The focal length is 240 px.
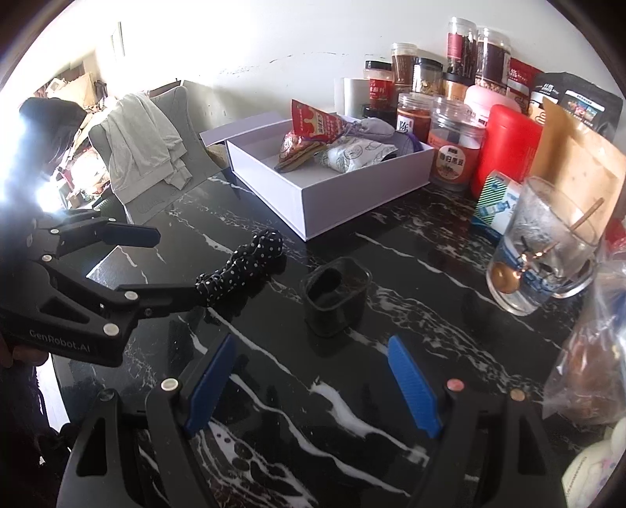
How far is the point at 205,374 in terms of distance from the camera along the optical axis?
0.255 ft

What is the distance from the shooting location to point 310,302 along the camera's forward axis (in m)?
0.15

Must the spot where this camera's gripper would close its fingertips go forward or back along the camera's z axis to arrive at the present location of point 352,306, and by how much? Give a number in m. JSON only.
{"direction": "forward", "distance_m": 0.032}

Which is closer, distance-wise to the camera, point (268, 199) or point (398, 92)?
point (268, 199)

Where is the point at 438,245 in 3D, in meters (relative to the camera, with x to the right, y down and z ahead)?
(0.138, -0.026, 0.235)

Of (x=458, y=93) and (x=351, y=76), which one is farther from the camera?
(x=351, y=76)

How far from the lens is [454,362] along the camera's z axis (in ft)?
0.51

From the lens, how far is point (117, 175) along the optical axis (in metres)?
0.60

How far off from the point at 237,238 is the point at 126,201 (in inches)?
29.88

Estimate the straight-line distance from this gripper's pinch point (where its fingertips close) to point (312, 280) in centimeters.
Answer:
4.6

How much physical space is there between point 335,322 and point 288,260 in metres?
0.09

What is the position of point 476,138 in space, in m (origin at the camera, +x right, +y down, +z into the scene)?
(0.226, -0.180, 0.235)

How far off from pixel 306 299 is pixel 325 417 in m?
0.08

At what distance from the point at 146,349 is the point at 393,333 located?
215mm

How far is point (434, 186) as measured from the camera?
1.039 ft

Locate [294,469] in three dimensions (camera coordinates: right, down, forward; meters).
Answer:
(-0.011, 0.129, 0.115)

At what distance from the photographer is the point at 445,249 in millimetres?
231

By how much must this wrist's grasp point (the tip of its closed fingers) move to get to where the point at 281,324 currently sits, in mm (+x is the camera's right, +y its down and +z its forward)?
(-25, 7, 59)

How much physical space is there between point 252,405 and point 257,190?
26.0 cm

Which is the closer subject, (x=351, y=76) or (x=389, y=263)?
(x=389, y=263)

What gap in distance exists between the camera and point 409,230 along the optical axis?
0.25m

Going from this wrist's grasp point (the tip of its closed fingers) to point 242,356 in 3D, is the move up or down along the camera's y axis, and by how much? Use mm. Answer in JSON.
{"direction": "down", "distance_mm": 30}

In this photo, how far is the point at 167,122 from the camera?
0.71 metres

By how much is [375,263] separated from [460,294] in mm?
89

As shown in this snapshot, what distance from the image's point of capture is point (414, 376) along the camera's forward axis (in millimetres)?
82

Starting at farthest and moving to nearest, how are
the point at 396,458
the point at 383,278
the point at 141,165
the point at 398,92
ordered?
1. the point at 141,165
2. the point at 398,92
3. the point at 383,278
4. the point at 396,458

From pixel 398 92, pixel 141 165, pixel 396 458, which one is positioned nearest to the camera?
pixel 396 458
